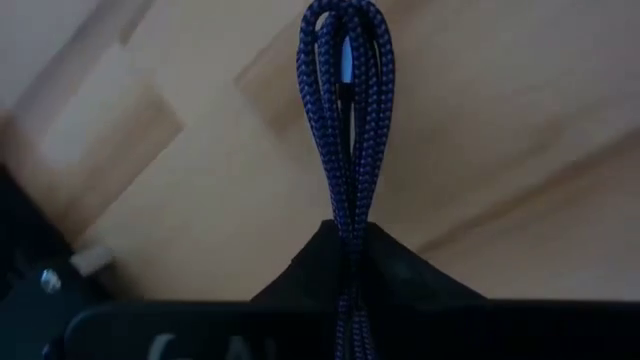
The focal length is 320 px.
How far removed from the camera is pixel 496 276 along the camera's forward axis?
0.107m

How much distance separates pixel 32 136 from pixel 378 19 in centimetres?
15.5

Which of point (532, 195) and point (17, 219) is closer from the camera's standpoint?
point (532, 195)

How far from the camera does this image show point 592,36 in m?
0.084

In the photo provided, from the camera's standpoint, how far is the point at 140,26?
115 millimetres

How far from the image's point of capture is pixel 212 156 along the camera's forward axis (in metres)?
0.121

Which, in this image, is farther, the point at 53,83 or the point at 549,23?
the point at 53,83

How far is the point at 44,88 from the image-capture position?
13.2cm

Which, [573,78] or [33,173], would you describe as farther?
[33,173]

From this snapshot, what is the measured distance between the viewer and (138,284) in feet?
0.488

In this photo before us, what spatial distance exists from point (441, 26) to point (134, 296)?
0.168 metres

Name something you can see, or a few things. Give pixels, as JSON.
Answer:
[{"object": "dark purple cable", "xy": [345, 120]}]

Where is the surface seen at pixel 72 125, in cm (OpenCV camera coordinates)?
(-10.4, -2.4, 13.4)

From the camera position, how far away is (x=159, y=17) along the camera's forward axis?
112mm

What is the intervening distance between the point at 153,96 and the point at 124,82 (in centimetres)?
1.3

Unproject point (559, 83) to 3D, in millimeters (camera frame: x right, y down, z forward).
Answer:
(66, -28, 89)

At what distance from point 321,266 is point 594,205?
0.085 meters

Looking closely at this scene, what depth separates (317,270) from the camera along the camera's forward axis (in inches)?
2.76
